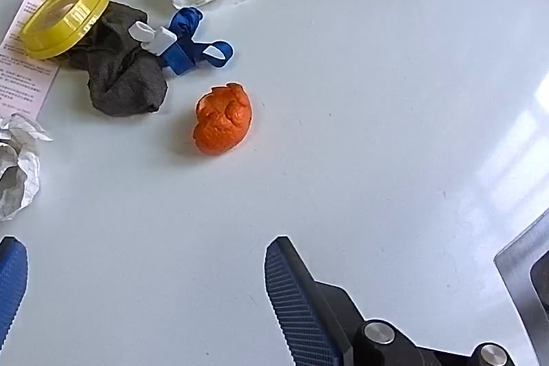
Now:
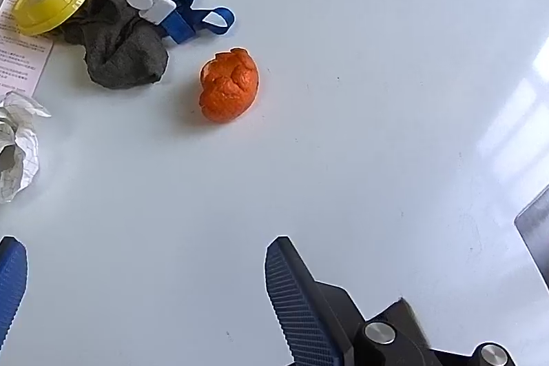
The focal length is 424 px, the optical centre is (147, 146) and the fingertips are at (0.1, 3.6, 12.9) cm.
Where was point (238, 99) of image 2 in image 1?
[230, 133]
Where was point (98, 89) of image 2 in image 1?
[99, 116]
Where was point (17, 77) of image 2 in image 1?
[23, 99]
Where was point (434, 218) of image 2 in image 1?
[415, 253]
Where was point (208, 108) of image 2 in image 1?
[201, 141]
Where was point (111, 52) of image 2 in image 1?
[113, 80]
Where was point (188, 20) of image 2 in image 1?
[188, 52]
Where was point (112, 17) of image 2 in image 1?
[116, 47]
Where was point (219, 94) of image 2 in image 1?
[212, 128]
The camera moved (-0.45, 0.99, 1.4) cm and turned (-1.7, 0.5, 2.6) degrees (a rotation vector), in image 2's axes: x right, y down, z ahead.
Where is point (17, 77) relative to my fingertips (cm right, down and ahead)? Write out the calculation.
In image 1: (23, 99)
Lens distortion: too large to triangulate
Depth ≈ 30.3 cm
Right of the camera ≈ -9.6 cm
Down from the camera ≈ -5.2 cm
Offset = (right, down, depth) − fingertips = (-9.6, -5.2, 30.3) − (0.1, 3.6, 12.9) = (-9.7, -8.8, 17.4) cm
If I closed now, would that point be between the fingertips? no
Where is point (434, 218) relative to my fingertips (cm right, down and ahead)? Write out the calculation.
In image 1: (415, 253)
Lens distortion: too large to triangulate
Depth ≈ 20.0 cm
Right of the camera ≈ 16.5 cm
Down from the camera ≈ 4.1 cm
Offset = (right, down, depth) − fingertips = (16.5, 4.1, 20.0) − (0.1, 3.6, 12.9) = (16.4, 0.5, 7.1) cm
If I closed now, would that point be between the fingertips? no
